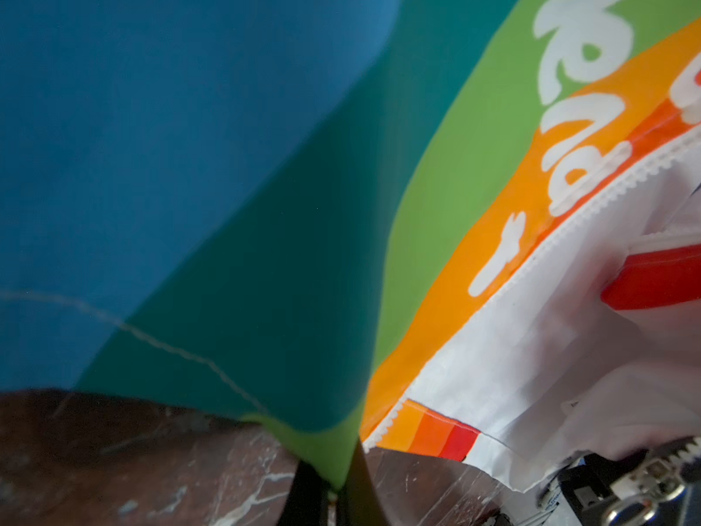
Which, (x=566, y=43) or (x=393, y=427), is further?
(x=393, y=427)

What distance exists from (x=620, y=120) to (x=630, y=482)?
4.91 inches

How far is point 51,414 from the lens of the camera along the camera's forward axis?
56 millimetres

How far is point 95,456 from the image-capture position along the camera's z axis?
0.064m

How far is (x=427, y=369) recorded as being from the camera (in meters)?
0.134

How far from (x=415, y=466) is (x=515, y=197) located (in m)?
0.141

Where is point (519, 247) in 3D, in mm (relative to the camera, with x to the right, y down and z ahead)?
(69, -6, 129)

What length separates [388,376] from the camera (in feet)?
0.387

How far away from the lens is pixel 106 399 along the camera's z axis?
0.198 ft

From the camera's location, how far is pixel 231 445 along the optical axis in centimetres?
8.6

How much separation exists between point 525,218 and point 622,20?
0.058m

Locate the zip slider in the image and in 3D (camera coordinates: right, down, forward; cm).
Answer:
[653,474], at (10.6, 6.9, 11.3)

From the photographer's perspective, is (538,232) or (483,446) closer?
(538,232)

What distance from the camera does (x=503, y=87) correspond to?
0.082m

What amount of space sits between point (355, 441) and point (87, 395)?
0.065 m

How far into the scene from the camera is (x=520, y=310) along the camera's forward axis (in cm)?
15.6

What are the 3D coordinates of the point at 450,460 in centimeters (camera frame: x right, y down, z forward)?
(6.2, 11.6, 19.2)

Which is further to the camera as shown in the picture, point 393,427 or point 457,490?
point 457,490
